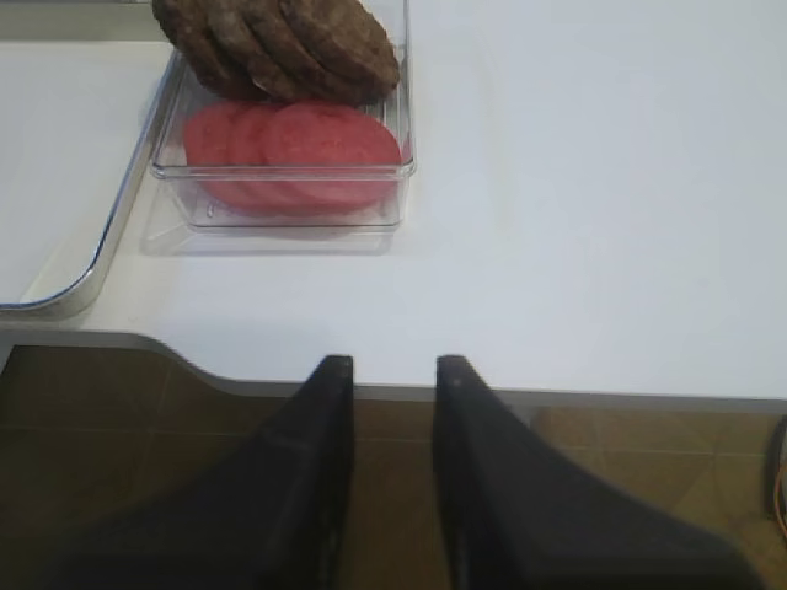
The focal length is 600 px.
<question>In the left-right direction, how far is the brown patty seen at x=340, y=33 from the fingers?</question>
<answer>3 centimeters left</answer>
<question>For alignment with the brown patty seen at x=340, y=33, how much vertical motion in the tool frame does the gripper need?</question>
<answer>7 centimeters up</answer>
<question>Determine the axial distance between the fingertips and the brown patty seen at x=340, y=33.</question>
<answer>28 centimeters</answer>
